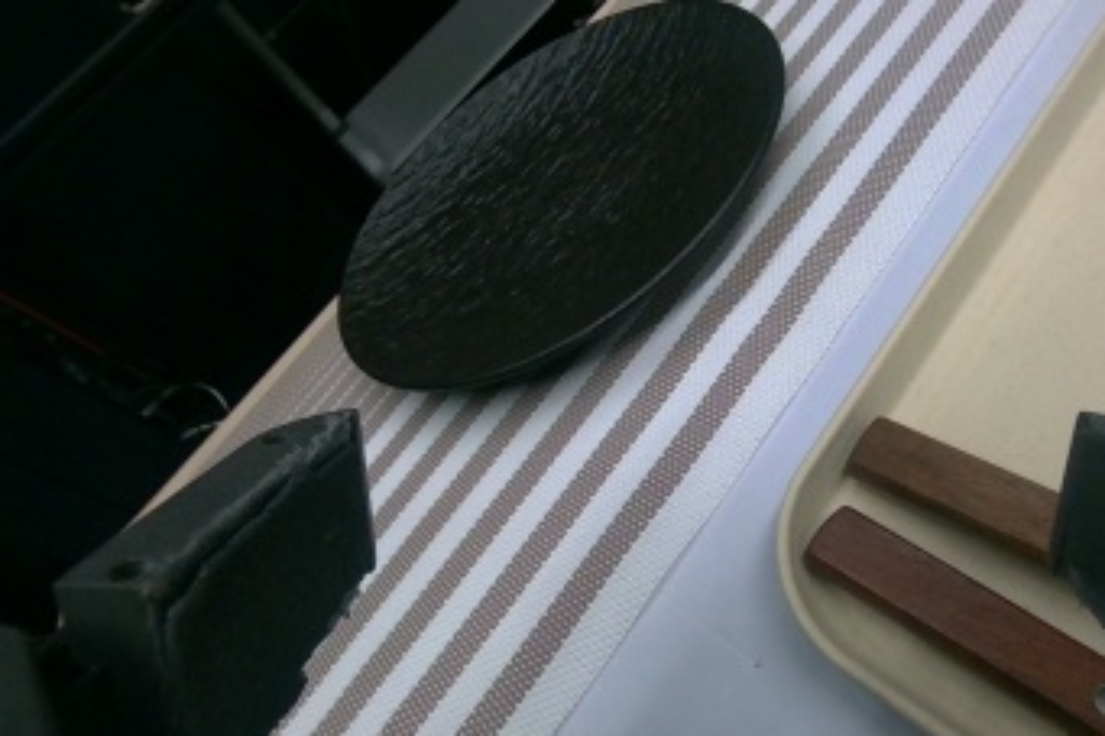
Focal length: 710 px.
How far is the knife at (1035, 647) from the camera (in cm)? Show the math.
Real span ≈ 1.2 cm
Endpoints: (1015, 683), (1048, 627)
Span in the image = √((1048 - 1015)² + (683 - 627)²) = 65 px
Distance = focal length × real span / span in the image = 710 × 1.2 / 65 = 13.1 cm
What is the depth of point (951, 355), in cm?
17.9
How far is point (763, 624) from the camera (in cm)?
16.6
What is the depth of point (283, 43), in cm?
140.3
